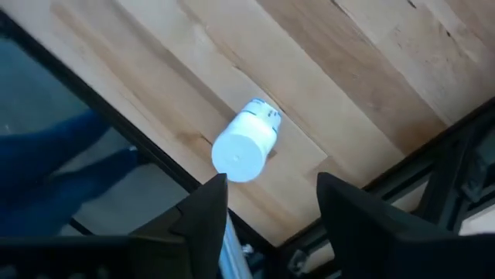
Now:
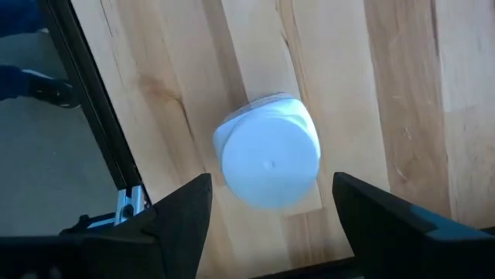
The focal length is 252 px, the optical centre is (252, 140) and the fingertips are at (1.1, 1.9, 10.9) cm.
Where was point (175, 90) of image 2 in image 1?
[196, 132]
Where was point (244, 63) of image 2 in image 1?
[222, 95]
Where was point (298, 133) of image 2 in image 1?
[244, 140]
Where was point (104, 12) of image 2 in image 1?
[138, 110]
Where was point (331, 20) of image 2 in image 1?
[255, 38]
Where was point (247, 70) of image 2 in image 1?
[225, 97]
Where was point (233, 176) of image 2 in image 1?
[225, 171]
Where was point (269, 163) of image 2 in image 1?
[237, 159]
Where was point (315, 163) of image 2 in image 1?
[259, 152]
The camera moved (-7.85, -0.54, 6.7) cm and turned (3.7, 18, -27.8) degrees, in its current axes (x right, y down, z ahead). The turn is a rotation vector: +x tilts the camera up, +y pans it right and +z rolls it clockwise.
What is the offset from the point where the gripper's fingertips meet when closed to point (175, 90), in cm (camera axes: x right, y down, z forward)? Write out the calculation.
In image 1: (196, 132)
Lens distortion: small
Without the rotation = (196, 132) rotated by (-3.7, -18, 27.8) degrees = (115, 99)
Parallax in x = 115 − 175 = -60 px
Pixels from centre = 115 − 252 = -137 px
Depth = (focal length × move right − pixels from centre × move ahead) ÷ parallax = (252 × (-7.85) − (-137) × 6.7) ÷ (-60) = (-1978.2 − (-917.9)) ÷ (-60) = -1060.3 ÷ (-60) = 17.7 cm
Right of the camera = (x − centre x) × depth ÷ focal length = (175 − 252) × 17.7 ÷ 252 = -5.4 cm
Down from the camera = (y − centre y) × depth ÷ focal length = (90 − 140) × 17.7 ÷ 252 = -3.5 cm
Offset = (right, down, depth) − fingertips = (-5.4, -3.5, 17.7) − (1.1, 1.9, 10.9) = (-6.5, -5.4, 6.8) cm
Between the fingers? no
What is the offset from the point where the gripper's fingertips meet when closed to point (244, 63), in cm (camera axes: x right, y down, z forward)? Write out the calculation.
In image 1: (222, 95)
Lens distortion: small
Without the rotation = (222, 95) rotated by (-3.7, -18, 27.8) degrees = (163, 79)
Parallax in x = 163 − 244 = -81 px
Pixels from centre = 163 − 252 = -89 px
Depth = (focal length × move right − pixels from centre × move ahead) ÷ parallax = (252 × (-7.85) − (-89) × 6.7) ÷ (-81) = (-1978.2 − (-596.3)) ÷ (-81) = -1381.9 ÷ (-81) = 17.1 cm
Right of the camera = (x − centre x) × depth ÷ focal length = (244 − 252) × 17.1 ÷ 252 = -0.5 cm
Down from the camera = (y − centre y) × depth ÷ focal length = (63 − 140) × 17.1 ÷ 252 = -5.2 cm
Offset = (right, down, depth) − fingertips = (-0.5, -5.2, 17.1) − (1.1, 1.9, 10.9) = (-1.6, -7.1, 6.2) cm
Between the fingers? no
